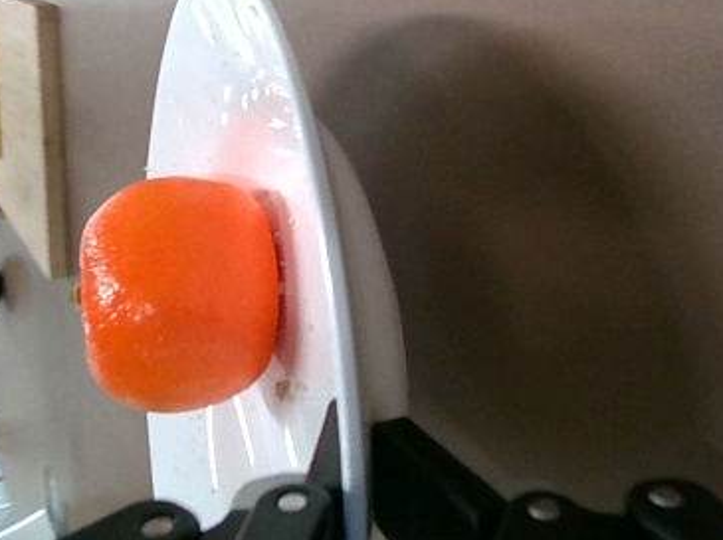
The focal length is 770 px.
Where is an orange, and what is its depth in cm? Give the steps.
Location: (177, 291)
Edges: (183, 177), (183, 412)
Size in pixels = 412 − 177 = 235 px
Actual size ≈ 6.6 cm
Distance = focal length × actual size ÷ size in pixels = 770 × 6.6 ÷ 235 = 21.6 cm
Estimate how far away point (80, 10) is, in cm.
54.7
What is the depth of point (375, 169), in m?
0.257
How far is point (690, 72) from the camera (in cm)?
16.1
